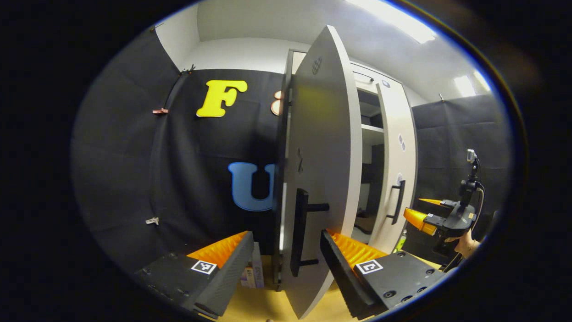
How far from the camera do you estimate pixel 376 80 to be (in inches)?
17.34

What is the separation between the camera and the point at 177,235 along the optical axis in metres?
0.648

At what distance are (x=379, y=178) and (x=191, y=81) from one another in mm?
1388

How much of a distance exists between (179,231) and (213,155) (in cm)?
63.9

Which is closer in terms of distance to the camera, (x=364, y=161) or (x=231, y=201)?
(x=364, y=161)

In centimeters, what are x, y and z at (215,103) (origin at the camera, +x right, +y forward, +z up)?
(-45.5, 80.1, 42.0)

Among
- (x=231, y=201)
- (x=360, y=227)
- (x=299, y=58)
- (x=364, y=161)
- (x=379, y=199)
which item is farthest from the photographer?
(x=231, y=201)

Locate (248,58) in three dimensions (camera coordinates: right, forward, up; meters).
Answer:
(-0.313, 0.916, 0.974)

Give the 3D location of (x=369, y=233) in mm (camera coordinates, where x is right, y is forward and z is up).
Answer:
(332, 450, -326)

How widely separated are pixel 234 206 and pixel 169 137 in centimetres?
64.6

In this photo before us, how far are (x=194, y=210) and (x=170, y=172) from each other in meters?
0.306

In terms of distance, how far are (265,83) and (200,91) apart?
0.476 m

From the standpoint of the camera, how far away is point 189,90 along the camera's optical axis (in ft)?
2.424

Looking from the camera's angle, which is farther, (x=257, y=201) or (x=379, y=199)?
(x=257, y=201)

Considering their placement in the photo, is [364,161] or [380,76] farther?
[364,161]

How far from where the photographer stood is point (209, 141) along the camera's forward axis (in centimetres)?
79.3

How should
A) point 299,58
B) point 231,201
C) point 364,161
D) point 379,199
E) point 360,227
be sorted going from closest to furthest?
point 299,58, point 360,227, point 379,199, point 364,161, point 231,201

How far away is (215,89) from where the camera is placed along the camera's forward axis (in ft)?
2.642

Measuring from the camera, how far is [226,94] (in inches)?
32.72

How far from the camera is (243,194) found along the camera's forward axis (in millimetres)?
867

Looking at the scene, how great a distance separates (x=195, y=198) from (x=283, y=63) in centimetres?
135.9

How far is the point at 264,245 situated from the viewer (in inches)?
34.38

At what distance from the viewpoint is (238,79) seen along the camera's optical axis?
0.864m
